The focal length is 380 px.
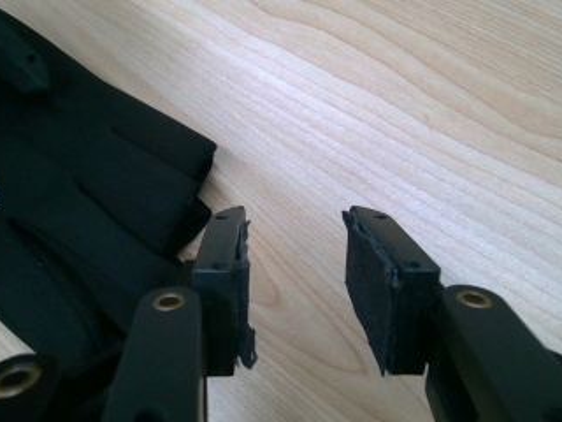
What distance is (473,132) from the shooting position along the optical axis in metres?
0.17

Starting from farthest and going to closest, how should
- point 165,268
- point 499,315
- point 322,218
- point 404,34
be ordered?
1. point 404,34
2. point 322,218
3. point 165,268
4. point 499,315

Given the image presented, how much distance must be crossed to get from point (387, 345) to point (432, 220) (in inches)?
3.57

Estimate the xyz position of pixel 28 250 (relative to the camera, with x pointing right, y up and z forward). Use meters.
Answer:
(-0.103, -0.016, 0.151)

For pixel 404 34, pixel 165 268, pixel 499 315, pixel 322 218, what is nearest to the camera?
pixel 499 315

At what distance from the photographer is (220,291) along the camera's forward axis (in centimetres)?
7.4

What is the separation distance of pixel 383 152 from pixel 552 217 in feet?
0.23

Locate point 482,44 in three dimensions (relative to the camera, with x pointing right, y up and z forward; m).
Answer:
(0.095, 0.078, 0.183)

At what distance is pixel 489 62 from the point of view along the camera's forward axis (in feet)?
0.59

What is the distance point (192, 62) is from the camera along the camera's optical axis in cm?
18.8

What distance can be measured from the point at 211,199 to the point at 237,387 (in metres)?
0.08

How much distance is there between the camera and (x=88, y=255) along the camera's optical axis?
14.7 centimetres

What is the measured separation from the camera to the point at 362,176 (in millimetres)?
164

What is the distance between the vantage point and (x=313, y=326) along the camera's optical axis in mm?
145

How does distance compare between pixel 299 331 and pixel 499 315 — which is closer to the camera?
pixel 499 315

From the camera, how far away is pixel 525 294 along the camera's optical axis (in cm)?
14.6

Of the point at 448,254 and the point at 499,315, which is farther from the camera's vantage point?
the point at 448,254

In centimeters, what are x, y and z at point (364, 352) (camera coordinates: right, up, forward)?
(3.1, -5.2, 14.1)

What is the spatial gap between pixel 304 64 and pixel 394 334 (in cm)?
14.5

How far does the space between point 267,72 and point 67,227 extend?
0.11 meters

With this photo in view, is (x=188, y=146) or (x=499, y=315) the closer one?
(x=499, y=315)

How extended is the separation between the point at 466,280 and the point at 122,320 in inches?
5.07

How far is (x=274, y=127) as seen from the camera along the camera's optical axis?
174 millimetres
